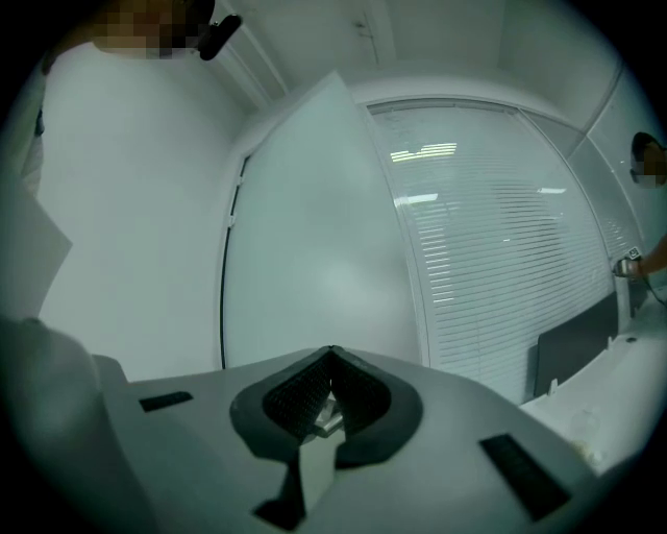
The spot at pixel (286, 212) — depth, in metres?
Approx. 0.706 metres.

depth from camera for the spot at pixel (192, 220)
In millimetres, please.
Approx. 830 millimetres.

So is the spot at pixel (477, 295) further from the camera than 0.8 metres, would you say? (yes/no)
No.

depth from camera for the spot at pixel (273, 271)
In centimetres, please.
Approx. 65.6 centimetres.

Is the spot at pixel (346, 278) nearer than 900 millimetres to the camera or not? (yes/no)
Yes.

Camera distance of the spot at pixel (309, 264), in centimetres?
Approx. 60.7 centimetres.

